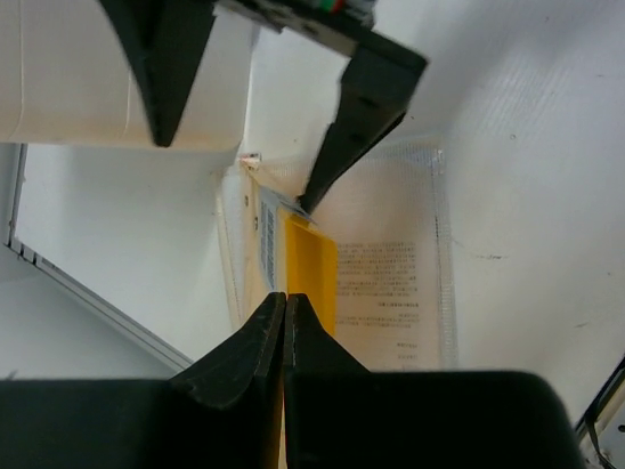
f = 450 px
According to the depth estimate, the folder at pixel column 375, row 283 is 40.8 cm from the camera.
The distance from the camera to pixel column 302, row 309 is 12.4 cm.
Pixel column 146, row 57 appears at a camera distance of 19.1 cm.
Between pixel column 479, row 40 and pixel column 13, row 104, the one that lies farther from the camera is pixel column 479, row 40.
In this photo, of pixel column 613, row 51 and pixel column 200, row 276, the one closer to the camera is pixel column 613, row 51.
